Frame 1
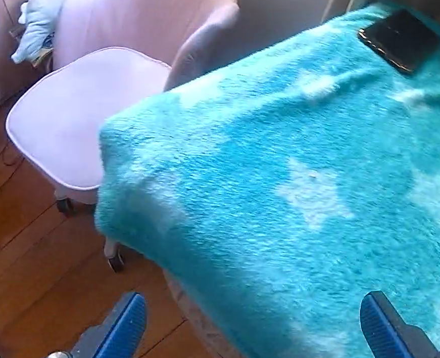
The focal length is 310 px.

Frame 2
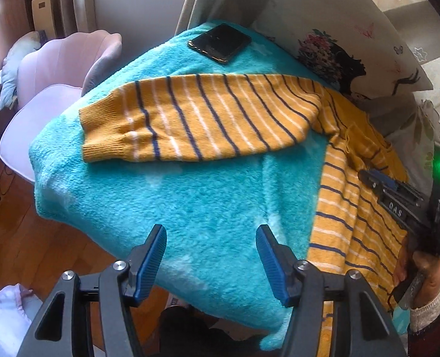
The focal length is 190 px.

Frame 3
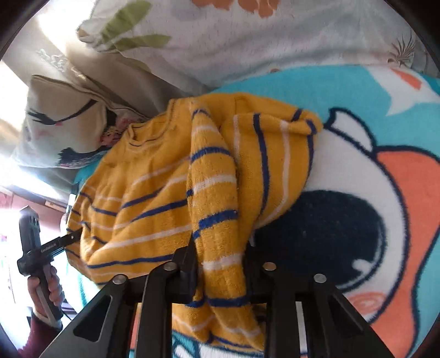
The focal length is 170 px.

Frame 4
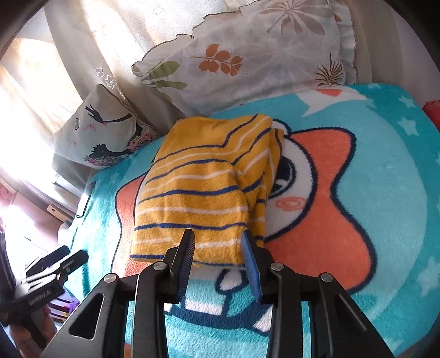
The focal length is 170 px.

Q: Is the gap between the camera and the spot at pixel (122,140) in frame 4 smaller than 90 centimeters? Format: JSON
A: {"value": true}
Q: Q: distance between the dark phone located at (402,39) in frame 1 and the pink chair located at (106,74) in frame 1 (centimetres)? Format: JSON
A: {"value_cm": 65.9}
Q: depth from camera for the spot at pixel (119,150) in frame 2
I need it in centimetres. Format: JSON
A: {"value_cm": 15.1}
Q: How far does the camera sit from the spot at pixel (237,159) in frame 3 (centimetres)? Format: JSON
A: {"value_cm": 11.6}
